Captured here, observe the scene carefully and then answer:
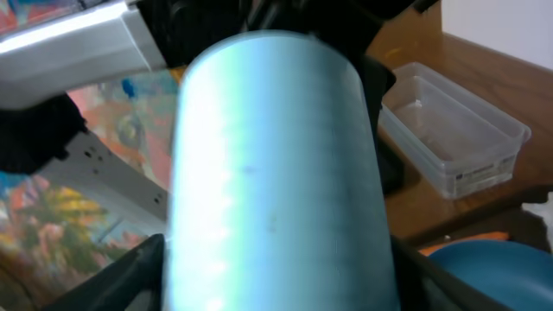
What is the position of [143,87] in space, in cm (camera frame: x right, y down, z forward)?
(-41.1, -21.0, 88.2)

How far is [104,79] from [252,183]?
24.1 cm

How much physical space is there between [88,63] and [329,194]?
253 mm

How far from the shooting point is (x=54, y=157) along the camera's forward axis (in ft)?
1.006

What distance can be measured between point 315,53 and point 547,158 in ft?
1.856

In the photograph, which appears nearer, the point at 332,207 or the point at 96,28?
the point at 332,207

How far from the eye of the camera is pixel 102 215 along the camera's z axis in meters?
1.215

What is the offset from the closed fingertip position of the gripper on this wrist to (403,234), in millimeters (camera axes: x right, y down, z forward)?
(211, 96, 361)

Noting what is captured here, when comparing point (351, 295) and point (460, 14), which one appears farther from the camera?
point (460, 14)

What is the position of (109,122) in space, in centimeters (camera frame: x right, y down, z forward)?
(-54.9, -10.7, 92.9)

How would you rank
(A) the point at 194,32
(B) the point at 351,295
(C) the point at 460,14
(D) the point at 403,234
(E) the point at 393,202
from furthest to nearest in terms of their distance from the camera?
(C) the point at 460,14 → (E) the point at 393,202 → (D) the point at 403,234 → (A) the point at 194,32 → (B) the point at 351,295

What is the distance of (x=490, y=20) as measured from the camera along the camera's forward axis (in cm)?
68.1

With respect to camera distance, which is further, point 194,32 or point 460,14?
point 460,14

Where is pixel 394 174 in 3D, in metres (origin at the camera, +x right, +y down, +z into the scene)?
(0.228, 0.038, 0.530)

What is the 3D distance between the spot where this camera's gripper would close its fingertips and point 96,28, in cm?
22.5

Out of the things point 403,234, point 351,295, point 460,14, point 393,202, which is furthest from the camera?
point 460,14

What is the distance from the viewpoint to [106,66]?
0.238m

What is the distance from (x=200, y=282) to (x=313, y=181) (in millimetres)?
37

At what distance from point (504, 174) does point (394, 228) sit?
18.7 centimetres

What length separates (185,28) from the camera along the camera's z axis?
20.4 cm

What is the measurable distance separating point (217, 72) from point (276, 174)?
0.037 metres

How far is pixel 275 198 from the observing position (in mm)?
70

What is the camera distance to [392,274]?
0.078m

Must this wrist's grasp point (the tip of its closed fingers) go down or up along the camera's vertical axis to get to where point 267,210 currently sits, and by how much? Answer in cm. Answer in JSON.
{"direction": "up", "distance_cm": 2.1}

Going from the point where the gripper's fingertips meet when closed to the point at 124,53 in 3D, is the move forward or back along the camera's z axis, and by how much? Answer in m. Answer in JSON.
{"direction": "forward", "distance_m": 0.134}

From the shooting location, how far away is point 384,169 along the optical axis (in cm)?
54.8

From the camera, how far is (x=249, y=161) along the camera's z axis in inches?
2.83
